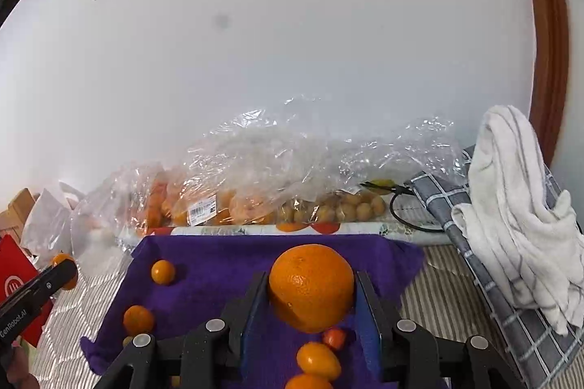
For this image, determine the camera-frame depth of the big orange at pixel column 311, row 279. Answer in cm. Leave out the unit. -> 10.0
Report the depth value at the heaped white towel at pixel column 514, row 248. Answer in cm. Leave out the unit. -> 18.9
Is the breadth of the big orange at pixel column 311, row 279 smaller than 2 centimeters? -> No
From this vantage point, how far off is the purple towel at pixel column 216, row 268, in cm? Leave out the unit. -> 30.5
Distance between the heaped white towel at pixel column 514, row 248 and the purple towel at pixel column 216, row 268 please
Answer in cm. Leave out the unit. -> 34.9
